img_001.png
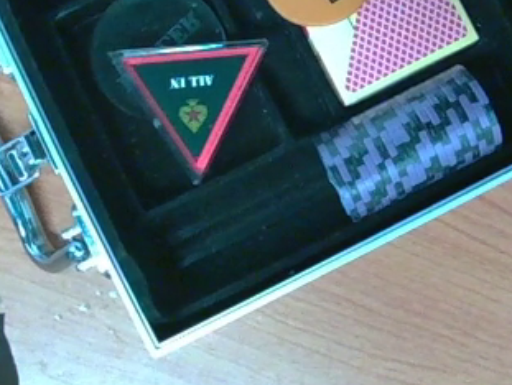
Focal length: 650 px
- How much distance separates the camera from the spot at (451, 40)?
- 0.264 m
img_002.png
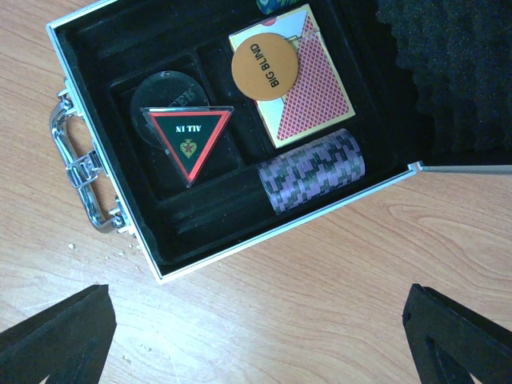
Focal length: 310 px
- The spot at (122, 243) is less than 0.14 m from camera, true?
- no
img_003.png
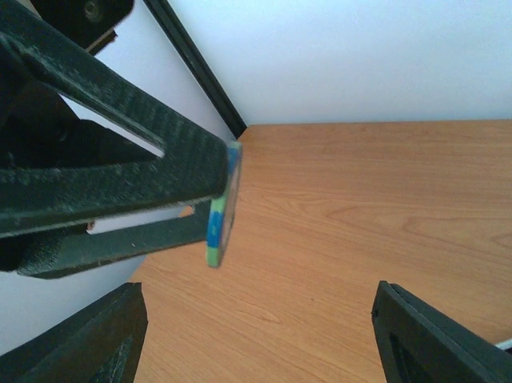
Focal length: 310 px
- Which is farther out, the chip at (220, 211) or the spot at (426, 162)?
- the spot at (426, 162)
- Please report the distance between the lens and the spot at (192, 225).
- 0.116 m
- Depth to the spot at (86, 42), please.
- 0.134 m
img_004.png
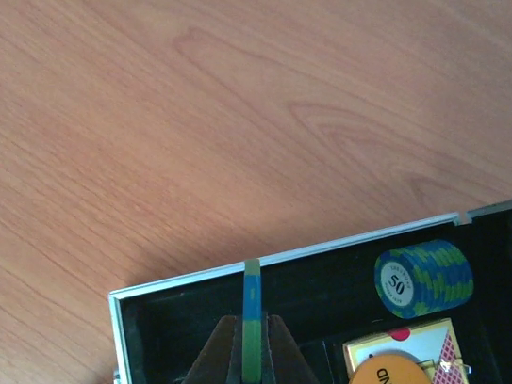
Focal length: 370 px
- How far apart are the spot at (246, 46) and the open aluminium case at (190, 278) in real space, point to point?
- 0.167 m
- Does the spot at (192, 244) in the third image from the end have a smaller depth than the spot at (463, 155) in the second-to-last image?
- yes
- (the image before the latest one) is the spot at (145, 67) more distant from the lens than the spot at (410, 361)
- yes
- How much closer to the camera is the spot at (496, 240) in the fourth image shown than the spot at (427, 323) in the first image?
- 0.090 m
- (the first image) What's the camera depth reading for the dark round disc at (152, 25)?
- 0.290 m
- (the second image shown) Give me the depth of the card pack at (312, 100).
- 0.231 m
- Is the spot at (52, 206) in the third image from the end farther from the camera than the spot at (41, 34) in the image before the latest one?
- yes
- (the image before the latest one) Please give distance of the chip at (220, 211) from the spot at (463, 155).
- 0.452 m
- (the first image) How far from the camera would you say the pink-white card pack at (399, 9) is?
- 0.265 m
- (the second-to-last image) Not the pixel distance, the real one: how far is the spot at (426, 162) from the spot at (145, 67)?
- 0.528 m
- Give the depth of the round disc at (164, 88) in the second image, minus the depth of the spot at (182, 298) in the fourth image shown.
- 0.044 m
